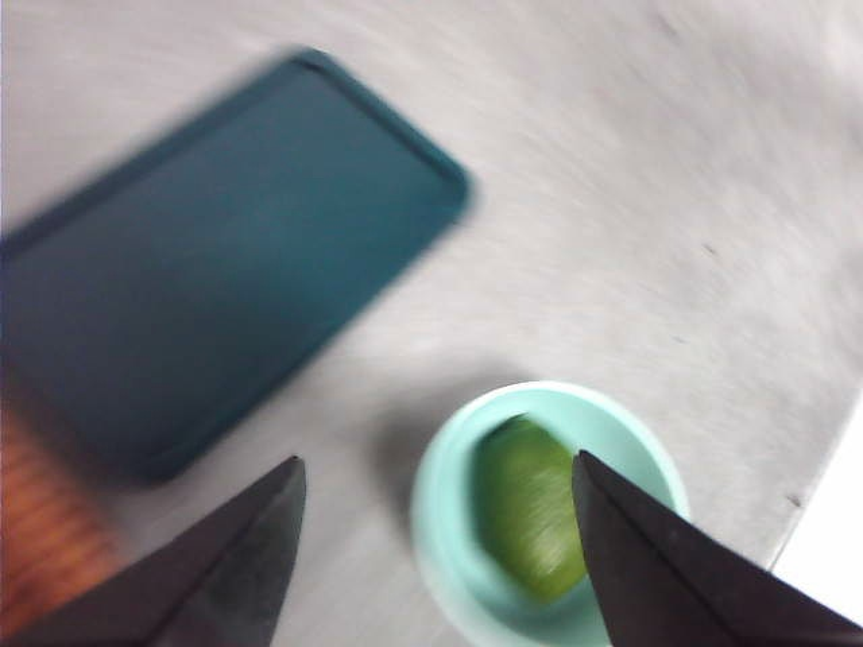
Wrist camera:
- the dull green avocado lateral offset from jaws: 36 millimetres right
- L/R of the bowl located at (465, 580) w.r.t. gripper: right
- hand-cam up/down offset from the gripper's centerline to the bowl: 152 millimetres down
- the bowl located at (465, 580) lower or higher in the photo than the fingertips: lower
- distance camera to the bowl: 301 millimetres
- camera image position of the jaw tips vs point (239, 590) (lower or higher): higher
